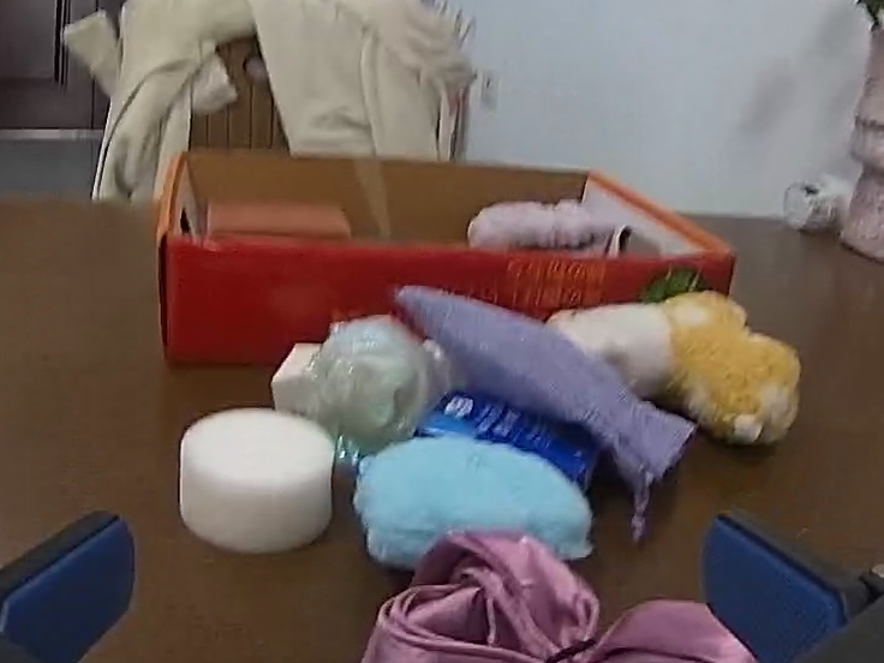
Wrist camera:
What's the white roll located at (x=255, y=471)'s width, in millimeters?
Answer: 56 mm
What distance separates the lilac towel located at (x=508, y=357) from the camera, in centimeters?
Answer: 37.5 cm
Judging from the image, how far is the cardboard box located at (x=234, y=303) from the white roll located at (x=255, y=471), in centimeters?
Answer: 14.0 cm
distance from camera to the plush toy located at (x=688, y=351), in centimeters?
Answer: 43.7 cm
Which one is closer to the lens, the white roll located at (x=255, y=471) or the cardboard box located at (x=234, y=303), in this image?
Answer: The white roll
